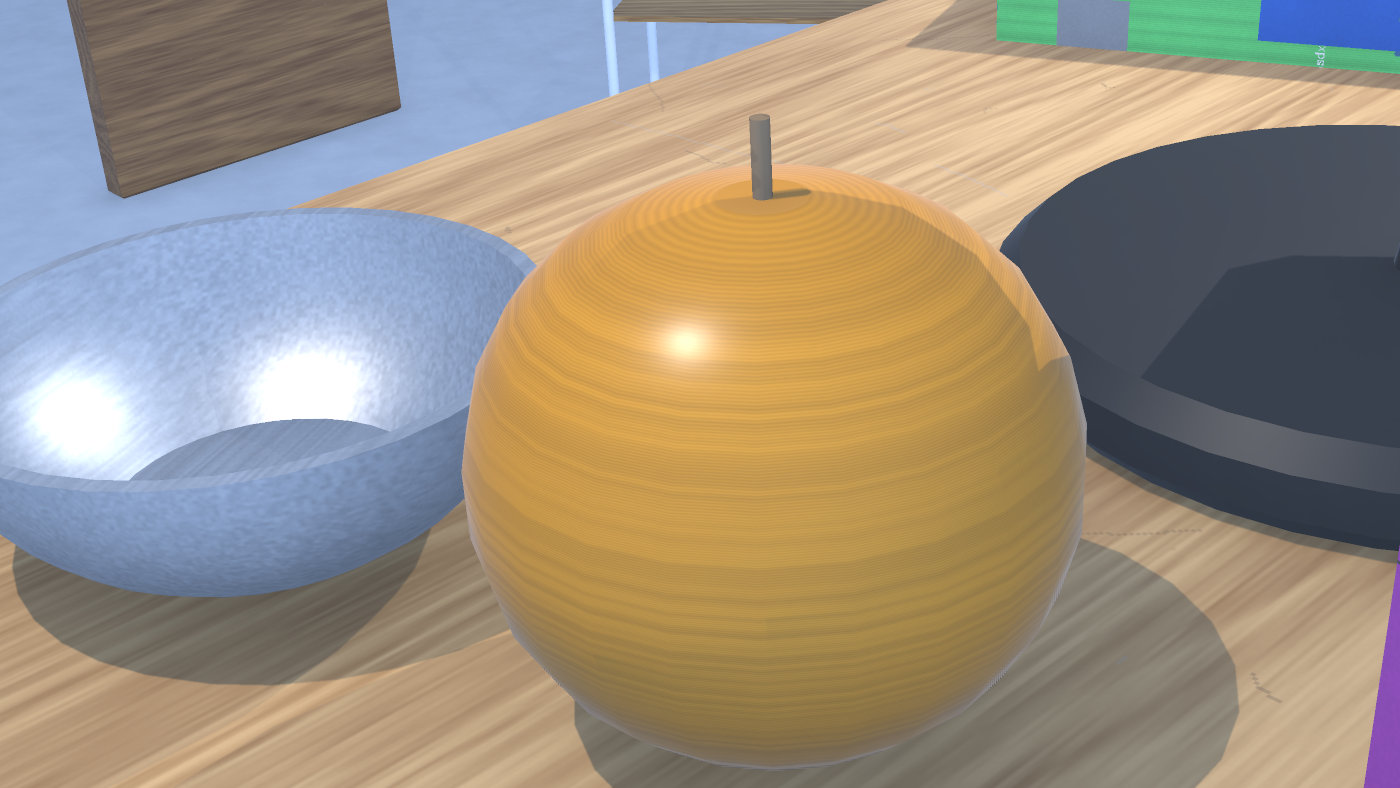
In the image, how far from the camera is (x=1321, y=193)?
362mm

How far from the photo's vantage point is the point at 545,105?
2363 mm

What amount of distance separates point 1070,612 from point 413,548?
0.105 meters

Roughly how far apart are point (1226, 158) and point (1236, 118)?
77mm

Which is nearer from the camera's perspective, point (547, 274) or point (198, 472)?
point (547, 274)

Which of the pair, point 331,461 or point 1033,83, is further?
point 1033,83

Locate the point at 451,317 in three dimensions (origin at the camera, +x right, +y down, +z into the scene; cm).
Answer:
(-4.4, -1.4, 32.8)

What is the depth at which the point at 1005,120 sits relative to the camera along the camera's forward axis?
460 mm

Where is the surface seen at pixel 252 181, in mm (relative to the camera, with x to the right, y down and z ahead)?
(-529, -251, 2177)

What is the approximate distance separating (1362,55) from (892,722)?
323 millimetres

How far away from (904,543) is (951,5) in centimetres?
37.3

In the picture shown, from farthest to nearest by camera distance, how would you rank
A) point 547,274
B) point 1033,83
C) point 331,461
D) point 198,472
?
point 1033,83 → point 198,472 → point 331,461 → point 547,274

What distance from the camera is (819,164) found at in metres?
0.440

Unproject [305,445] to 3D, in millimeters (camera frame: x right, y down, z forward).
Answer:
(-69, 9, 323)

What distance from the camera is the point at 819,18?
1.761 metres

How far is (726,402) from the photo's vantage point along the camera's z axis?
0.670ft

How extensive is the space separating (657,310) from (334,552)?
0.081 meters

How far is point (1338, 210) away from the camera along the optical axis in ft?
1.163

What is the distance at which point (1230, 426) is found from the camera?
0.940ft

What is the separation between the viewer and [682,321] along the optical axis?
20.9cm

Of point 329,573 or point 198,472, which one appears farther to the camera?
point 198,472

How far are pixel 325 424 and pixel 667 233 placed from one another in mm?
128

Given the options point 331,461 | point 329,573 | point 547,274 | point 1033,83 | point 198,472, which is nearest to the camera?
point 547,274
